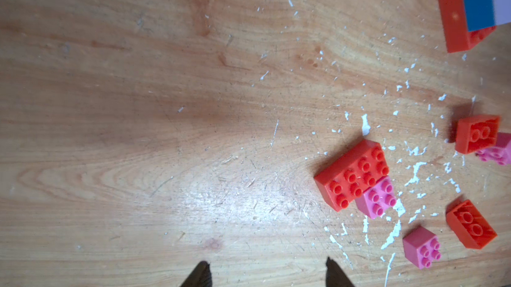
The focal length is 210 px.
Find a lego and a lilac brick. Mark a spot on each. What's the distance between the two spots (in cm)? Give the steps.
Lego: pixel (471, 228), depth ≈ 25.4 cm
Lilac brick: pixel (377, 200), depth ≈ 19.3 cm
Offset in the image plane ≈ 15.7 cm
Depth offset = 25.4 - 19.3 = 6.1 cm
Total distance = √(offset in the image plane² + depth offset²) = √(15.7² + 6.1²) = 16.8 cm
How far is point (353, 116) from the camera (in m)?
0.192
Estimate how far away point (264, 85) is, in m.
0.161
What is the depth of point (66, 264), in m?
0.147
